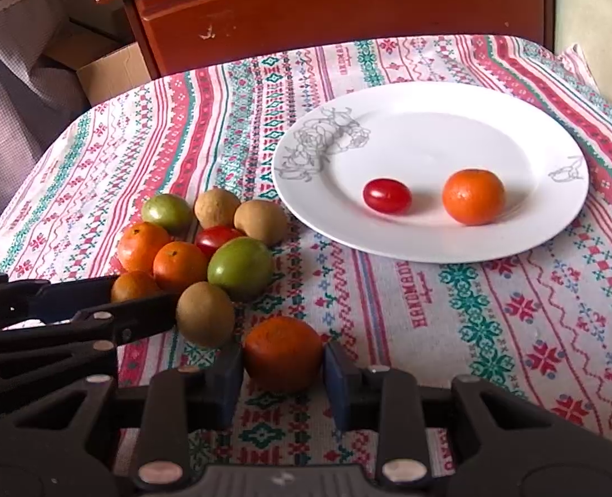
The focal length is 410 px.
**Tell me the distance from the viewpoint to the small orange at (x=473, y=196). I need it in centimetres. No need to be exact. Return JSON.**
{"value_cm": 19}

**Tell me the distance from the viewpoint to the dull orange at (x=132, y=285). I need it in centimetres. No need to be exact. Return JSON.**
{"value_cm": 19}

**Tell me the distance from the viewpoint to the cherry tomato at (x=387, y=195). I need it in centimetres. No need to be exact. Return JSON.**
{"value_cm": 22}

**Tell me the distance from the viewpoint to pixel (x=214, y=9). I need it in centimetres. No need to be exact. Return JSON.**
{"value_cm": 34}

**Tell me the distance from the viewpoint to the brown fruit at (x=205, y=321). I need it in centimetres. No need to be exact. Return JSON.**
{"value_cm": 17}

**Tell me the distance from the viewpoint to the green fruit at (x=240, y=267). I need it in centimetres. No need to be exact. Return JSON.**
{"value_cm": 19}

